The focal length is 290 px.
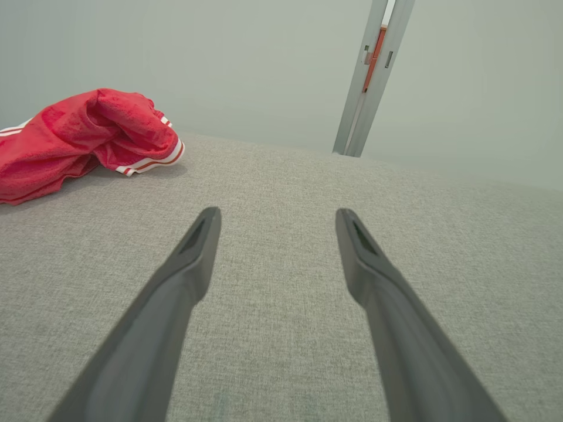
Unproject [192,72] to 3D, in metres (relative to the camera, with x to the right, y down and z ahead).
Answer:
(-0.208, -0.326, 0.652)

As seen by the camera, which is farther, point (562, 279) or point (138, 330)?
point (562, 279)

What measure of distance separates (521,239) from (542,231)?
0.177 feet

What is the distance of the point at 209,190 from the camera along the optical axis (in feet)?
1.00

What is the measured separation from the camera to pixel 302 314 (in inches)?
8.10

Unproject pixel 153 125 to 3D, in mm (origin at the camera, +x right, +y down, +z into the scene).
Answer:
(-128, -86, 279)

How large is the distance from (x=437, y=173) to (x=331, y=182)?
0.698ft

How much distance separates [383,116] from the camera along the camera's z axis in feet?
2.33

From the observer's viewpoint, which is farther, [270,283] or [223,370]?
[270,283]

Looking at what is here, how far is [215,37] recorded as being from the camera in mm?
611

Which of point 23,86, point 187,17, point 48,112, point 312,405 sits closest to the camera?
point 312,405

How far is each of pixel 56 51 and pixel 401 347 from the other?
34.46 inches

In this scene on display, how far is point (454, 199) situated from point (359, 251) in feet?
1.15

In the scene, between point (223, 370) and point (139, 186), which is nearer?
point (223, 370)

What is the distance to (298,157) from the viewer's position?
16.56 inches

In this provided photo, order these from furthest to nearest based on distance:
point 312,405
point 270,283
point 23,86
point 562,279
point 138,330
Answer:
point 23,86, point 562,279, point 270,283, point 312,405, point 138,330

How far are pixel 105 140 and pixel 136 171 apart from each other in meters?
0.04

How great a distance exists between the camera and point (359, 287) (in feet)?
0.28

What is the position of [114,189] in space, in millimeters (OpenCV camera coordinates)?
(-171, -23, 285)

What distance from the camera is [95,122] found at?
0.860 ft

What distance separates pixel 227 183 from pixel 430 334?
278mm

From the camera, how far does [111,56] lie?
626 mm

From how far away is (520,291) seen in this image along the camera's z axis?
0.26 metres
